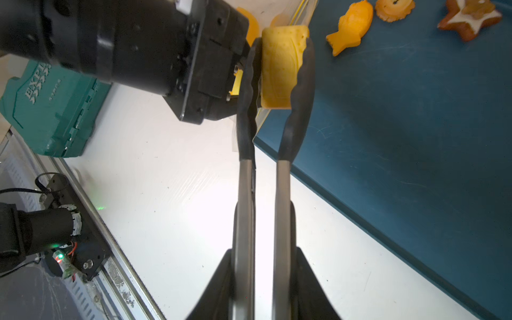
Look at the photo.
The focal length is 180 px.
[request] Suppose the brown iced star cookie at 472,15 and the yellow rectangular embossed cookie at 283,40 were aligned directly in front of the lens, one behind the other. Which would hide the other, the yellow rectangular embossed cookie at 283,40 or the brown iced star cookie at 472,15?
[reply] the yellow rectangular embossed cookie
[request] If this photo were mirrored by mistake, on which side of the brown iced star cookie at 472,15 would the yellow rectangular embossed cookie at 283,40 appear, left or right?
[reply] right
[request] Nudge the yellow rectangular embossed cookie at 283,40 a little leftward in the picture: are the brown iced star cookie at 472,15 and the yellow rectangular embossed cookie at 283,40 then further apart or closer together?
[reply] further apart
